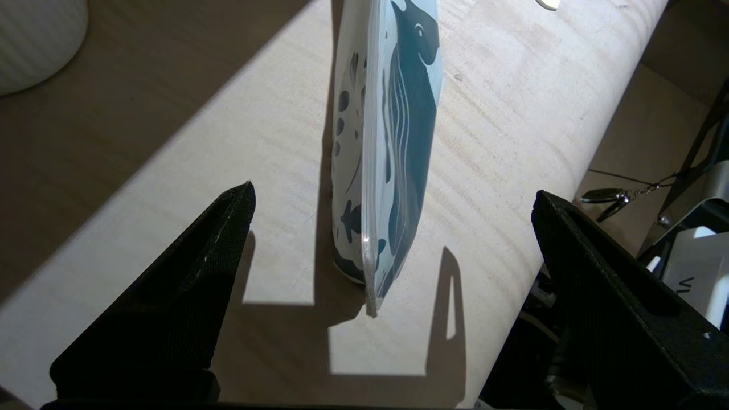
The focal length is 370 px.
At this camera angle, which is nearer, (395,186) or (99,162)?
(395,186)

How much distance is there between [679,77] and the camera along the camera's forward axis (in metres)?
1.295

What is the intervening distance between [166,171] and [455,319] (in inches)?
6.27

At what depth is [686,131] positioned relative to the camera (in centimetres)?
130.0

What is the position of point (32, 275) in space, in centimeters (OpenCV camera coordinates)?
(-14.0, 2.6, 15.5)

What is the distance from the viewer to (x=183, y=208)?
174 mm

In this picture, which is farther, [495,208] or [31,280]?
[495,208]

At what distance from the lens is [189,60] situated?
194 mm

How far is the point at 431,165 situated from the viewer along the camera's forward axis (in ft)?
0.675

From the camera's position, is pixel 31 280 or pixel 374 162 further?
pixel 31 280

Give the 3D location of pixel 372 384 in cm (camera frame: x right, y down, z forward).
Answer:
(0.4, 8.0, 17.1)

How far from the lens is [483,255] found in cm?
19.9

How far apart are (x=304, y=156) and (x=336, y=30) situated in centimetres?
8.2

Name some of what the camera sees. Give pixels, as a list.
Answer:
- bag (393,142)

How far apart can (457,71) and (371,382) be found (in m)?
0.182

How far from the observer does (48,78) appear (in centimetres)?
17.7

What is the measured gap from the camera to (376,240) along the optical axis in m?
0.108

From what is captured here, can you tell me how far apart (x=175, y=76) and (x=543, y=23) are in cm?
23.6
